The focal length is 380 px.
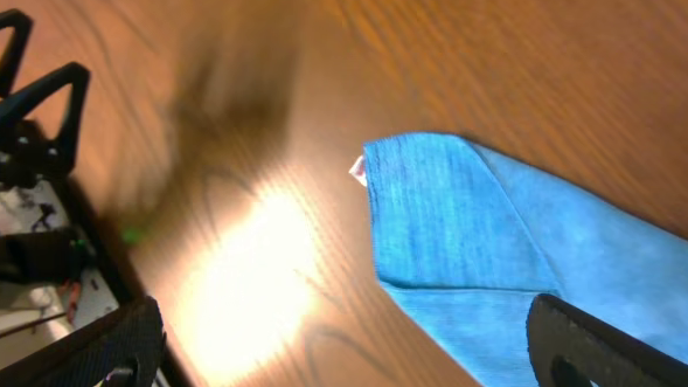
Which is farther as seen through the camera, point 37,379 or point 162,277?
point 162,277

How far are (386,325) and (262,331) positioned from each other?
13.3 cm

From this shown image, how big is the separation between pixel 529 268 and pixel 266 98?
30.2 cm

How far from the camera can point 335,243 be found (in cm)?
37.8

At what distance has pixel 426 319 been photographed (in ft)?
1.144

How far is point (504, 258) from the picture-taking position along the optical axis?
0.333 m

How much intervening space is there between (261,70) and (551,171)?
0.987ft

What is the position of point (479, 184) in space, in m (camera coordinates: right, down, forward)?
(0.121, -0.009, 0.340)

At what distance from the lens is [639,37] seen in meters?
0.308

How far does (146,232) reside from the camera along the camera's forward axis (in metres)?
0.444

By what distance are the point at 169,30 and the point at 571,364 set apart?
0.496 m

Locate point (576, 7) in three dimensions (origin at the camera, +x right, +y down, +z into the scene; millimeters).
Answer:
(199, -159, 321)

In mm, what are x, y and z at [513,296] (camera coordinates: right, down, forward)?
(147, 89, 331)

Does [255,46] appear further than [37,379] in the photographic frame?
Yes

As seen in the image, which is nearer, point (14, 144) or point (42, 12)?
point (14, 144)

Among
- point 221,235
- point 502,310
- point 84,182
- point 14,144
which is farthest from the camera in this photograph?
point 84,182

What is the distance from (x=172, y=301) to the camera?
1.419ft

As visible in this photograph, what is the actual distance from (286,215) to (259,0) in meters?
0.236

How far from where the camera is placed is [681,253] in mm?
297

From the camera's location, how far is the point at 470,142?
34.3 cm

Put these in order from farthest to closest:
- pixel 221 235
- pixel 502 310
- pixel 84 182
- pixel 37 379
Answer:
pixel 84 182 > pixel 221 235 > pixel 502 310 > pixel 37 379

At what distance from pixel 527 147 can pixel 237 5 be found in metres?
0.336

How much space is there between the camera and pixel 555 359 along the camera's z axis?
8.5 centimetres
